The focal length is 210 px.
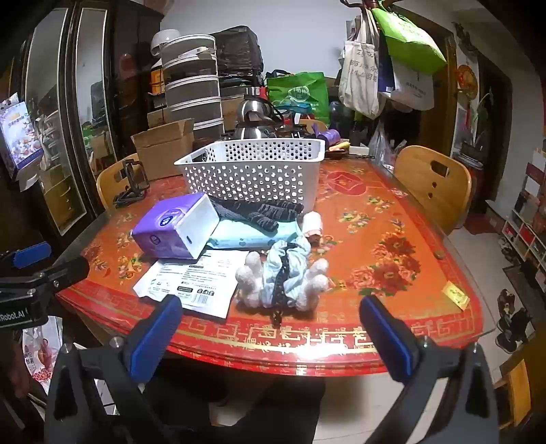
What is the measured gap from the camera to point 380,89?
0.68 metres

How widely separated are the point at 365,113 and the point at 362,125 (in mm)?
260

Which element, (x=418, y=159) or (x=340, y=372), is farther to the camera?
(x=418, y=159)

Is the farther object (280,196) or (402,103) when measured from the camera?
(402,103)

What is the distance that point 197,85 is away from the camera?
2.095ft

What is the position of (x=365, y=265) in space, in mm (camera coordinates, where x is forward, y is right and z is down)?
(300, 148, 49)

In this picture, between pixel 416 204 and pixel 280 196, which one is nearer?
pixel 280 196

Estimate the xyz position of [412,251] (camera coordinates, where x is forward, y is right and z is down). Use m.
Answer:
(0.311, 0.255, 0.031)

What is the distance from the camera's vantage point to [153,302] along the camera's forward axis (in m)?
0.27

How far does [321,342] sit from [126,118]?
1.61 meters

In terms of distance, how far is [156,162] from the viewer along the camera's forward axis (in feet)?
2.20

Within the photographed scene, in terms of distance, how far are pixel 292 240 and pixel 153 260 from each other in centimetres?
25.3

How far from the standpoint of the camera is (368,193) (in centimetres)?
49.6

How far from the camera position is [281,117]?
61.4 centimetres

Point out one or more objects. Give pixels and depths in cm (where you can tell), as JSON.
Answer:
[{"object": "yellow tag", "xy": [456, 295]}, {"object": "purple tissue pack", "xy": [176, 227], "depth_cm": 26.1}, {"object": "light blue folded cloth", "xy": [253, 234], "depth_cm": 31.9}, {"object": "printed white packet", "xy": [191, 280], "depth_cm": 27.0}, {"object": "white perforated basket", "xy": [253, 172], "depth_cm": 36.1}, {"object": "dark knitted glove", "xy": [263, 210], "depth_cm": 35.1}]

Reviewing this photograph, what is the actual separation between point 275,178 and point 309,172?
0.06 m

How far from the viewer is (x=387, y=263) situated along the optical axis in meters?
0.30

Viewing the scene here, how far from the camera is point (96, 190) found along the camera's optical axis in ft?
2.60
